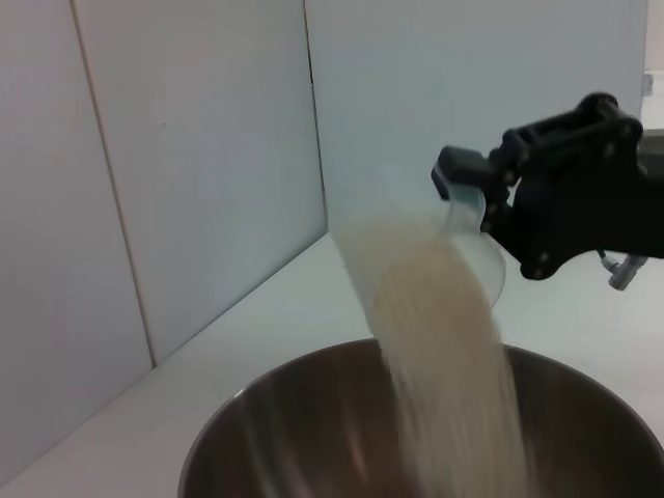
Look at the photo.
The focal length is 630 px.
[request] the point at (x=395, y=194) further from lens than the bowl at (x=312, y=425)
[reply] yes
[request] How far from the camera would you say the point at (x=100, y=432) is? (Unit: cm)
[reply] 49.3 centimeters
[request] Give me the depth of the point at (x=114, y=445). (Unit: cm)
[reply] 47.4 centimeters
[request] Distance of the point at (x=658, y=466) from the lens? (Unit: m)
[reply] 0.272 meters
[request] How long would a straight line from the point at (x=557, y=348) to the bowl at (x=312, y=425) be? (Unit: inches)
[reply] 10.1 inches
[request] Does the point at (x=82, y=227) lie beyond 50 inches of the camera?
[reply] no
